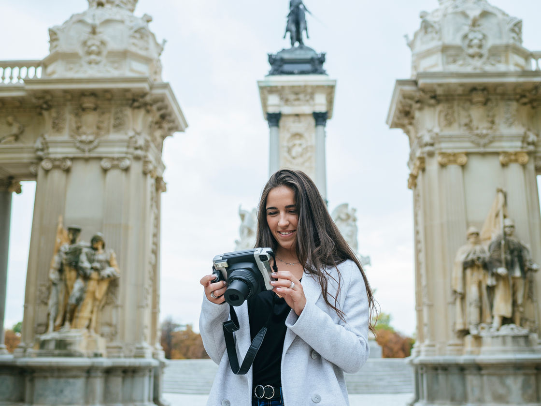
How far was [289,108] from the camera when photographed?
938 inches

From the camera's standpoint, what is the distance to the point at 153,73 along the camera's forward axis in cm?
1978

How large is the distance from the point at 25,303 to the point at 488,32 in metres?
14.7

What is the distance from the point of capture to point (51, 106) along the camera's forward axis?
1905 centimetres

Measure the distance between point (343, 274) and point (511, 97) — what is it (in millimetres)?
16659

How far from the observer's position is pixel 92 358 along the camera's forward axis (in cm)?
1611

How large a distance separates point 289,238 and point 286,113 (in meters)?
20.9

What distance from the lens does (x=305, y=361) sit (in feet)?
9.33

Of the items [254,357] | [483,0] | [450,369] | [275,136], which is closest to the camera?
[254,357]

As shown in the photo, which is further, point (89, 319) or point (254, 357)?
point (89, 319)

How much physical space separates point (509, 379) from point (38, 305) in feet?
39.1

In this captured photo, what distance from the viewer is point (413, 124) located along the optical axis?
19666 mm

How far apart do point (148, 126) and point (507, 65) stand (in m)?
10.3

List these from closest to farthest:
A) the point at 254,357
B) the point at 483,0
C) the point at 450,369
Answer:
the point at 254,357 < the point at 450,369 < the point at 483,0

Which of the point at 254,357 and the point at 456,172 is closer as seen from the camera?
the point at 254,357

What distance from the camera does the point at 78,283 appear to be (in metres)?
16.7

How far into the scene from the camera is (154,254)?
2019 cm

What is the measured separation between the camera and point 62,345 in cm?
1603

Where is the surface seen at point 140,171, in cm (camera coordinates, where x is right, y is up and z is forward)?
(-360, 87, 1868)

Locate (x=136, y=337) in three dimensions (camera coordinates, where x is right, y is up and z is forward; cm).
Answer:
(-353, -355, 1778)

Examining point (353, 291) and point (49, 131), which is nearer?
point (353, 291)

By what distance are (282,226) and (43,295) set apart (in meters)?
15.9

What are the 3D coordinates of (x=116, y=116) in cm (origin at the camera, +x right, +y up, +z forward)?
(-430, 241, 1884)
